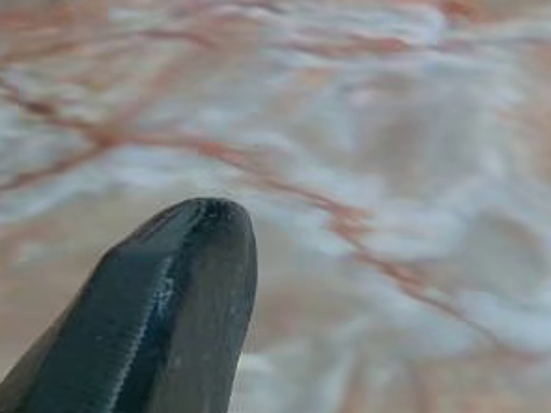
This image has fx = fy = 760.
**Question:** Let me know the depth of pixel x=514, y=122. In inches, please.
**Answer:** 18.0 inches, roughly.

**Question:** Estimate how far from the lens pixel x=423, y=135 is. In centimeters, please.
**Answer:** Close to 46.3 centimeters.

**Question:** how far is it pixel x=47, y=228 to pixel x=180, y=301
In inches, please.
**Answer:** roughly 15.6 inches

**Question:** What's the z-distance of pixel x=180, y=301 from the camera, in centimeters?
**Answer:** It's 7.2 centimeters away.

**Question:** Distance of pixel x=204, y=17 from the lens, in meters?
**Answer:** 0.706 meters or so.

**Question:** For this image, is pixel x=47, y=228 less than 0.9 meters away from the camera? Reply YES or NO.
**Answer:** YES.

